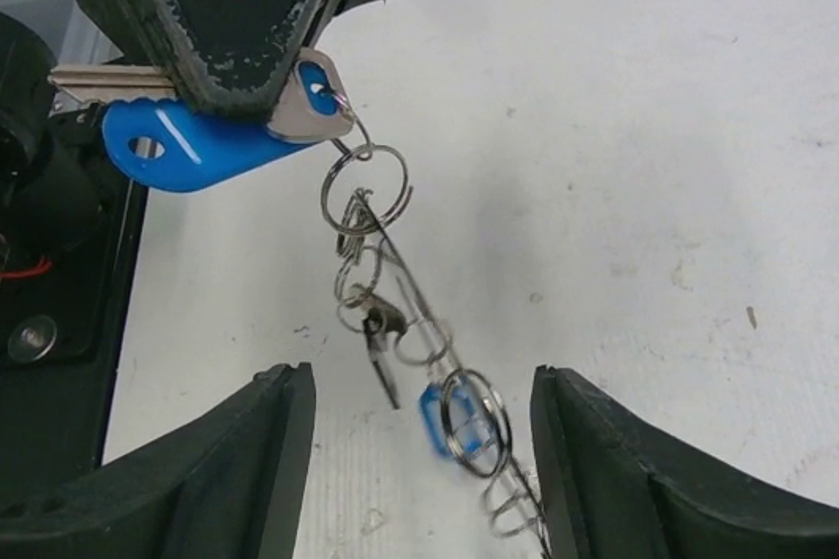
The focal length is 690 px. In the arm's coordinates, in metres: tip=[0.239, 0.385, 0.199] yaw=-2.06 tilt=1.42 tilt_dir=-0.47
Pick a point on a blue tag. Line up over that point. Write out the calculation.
Blue tag: at (214, 149)
Where the gripper would land: (485, 554)
Error right in the image ~ -0.029 m
Error up in the image ~ 0.022 m
Image right, in the arm's axes = (cos(yaw), sin(yaw)) = (cos(-2.06), sin(-2.06)) = (-0.470, -0.883)
Image up, in the arm's axes = (-sin(yaw), cos(yaw)) = (0.883, -0.470)
Move = error right * image right + error up * image up = -0.029 * (-0.470, -0.883) + 0.022 * (0.883, -0.470) = (0.033, 0.015) m
Target = tip + move = (0.239, 0.385) + (0.033, 0.015) = (0.272, 0.400) m
Distance to move = sqrt(0.033**2 + 0.015**2) = 0.036 m
Lined up before the move (within 0.02 m)? 0.036 >= 0.02, so no
